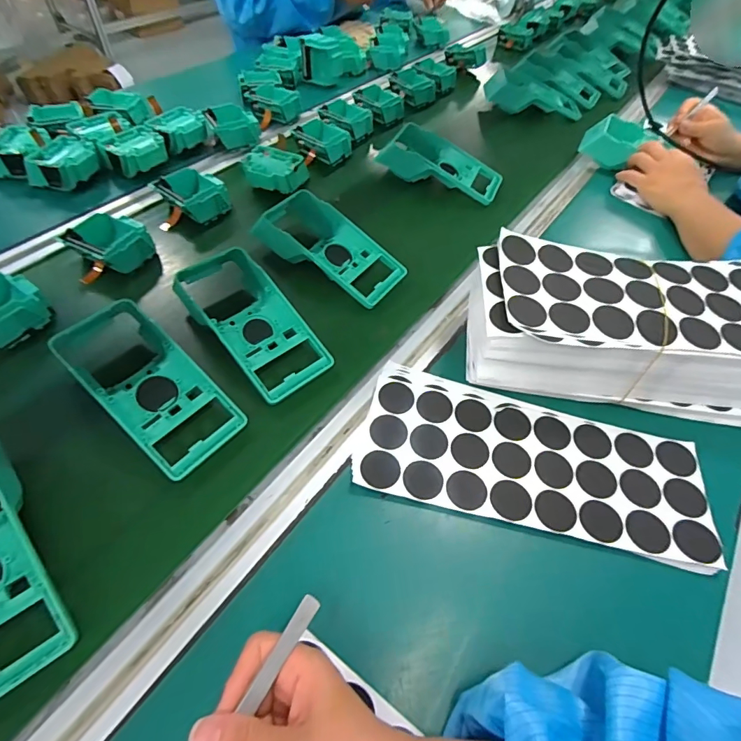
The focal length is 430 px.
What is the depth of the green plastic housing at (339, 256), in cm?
52.5
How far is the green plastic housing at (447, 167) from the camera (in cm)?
65.4
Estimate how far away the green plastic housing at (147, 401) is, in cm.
38.8
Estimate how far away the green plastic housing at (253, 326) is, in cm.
44.3
